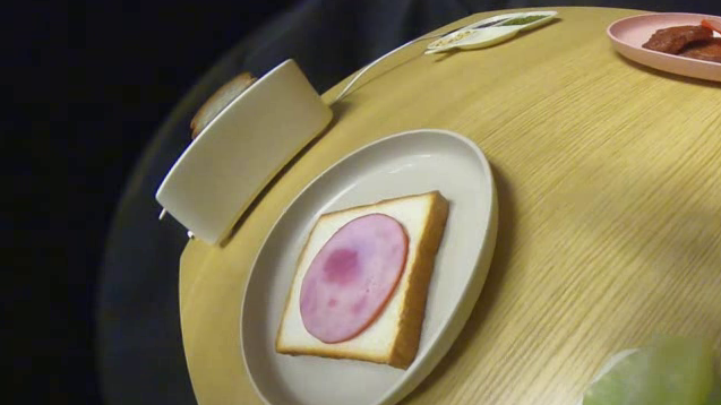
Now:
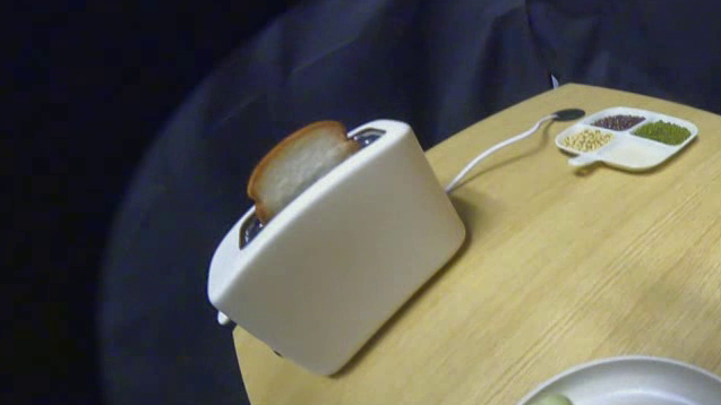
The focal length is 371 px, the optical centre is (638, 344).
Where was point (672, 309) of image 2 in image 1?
[458, 120]
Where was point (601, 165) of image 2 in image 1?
[457, 50]
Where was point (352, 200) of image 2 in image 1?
[249, 112]
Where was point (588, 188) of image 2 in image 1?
[438, 67]
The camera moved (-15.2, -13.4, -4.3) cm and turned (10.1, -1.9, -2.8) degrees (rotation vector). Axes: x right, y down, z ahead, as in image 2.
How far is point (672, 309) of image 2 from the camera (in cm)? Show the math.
Match in image 1: (458, 120)
Lens distortion: too large to triangulate
Depth ≈ 29.3 cm
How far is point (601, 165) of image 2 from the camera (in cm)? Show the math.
Match in image 1: (457, 50)
Lens distortion: too large to triangulate
Depth ≈ 39.2 cm
